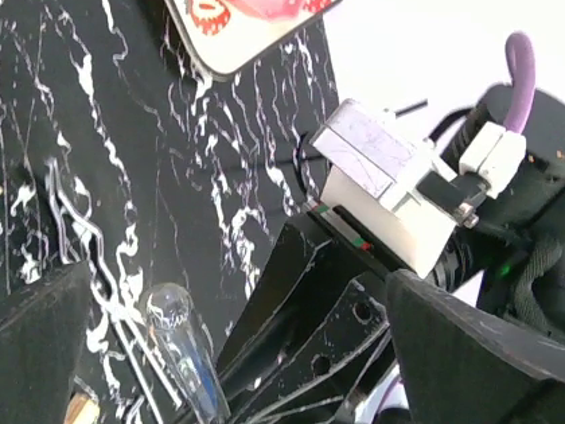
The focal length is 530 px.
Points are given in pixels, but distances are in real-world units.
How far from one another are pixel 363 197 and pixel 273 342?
8.4 centimetres

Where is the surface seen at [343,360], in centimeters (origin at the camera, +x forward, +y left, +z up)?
(21.7, -2.5, -6.1)

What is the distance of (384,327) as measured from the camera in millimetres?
207

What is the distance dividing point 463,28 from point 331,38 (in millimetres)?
161

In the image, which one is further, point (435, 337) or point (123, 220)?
point (123, 220)

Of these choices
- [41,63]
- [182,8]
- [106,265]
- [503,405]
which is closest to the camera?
[503,405]

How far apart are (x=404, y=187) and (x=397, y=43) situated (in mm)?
572

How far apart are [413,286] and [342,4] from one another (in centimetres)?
65.6

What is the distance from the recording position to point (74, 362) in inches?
5.17

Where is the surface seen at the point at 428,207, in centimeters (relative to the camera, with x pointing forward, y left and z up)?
(19.0, -5.2, 0.1)

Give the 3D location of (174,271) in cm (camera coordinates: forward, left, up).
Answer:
(42.5, 8.9, -4.8)

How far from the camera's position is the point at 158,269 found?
41.1cm

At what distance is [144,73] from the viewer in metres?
0.411

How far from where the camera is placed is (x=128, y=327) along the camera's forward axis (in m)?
0.382

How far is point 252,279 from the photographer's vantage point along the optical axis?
0.512 m

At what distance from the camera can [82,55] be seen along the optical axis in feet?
1.191

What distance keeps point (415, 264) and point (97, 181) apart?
24.3 centimetres

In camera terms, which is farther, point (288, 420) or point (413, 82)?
point (413, 82)

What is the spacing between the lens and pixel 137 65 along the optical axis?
1.333 ft

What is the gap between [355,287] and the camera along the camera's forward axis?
8.33 inches

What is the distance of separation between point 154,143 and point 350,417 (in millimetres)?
348

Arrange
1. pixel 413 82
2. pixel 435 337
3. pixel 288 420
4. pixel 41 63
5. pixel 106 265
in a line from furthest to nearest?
pixel 413 82, pixel 106 265, pixel 41 63, pixel 288 420, pixel 435 337

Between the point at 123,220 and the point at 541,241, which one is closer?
the point at 541,241
